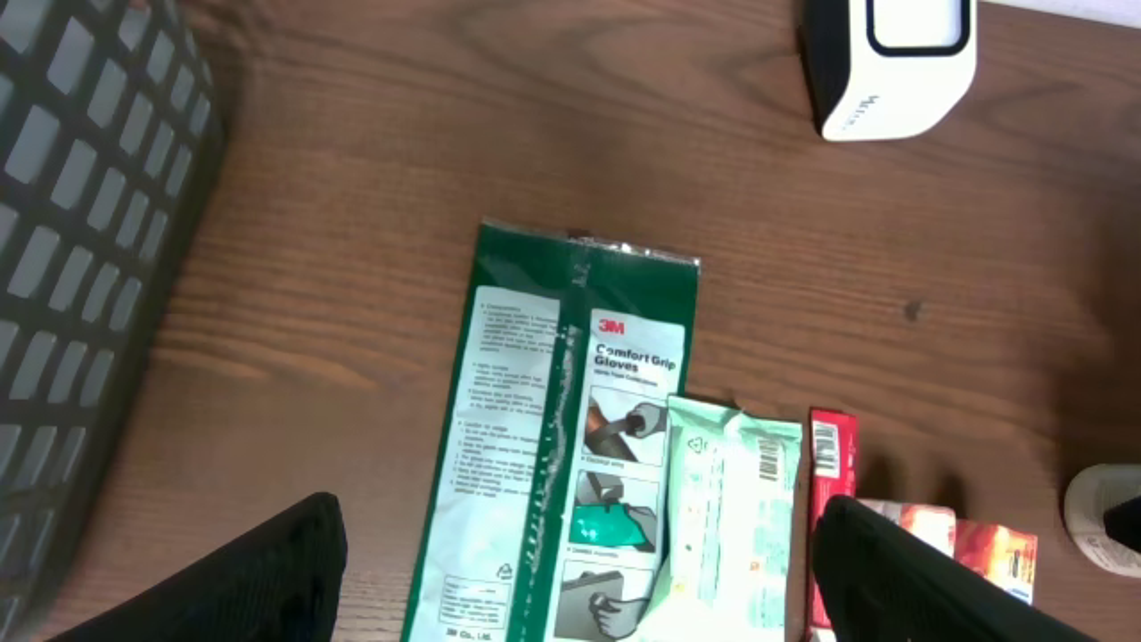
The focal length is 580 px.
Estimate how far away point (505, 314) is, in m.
0.34
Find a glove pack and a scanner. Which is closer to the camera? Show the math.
Glove pack: at (555, 444), depth ≈ 32.1 cm
Scanner: at (892, 81), depth ≈ 36.0 cm
Depths: 32.1 < 36.0
Closer to the camera: glove pack
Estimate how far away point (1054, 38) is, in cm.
46.0
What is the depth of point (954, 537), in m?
0.32
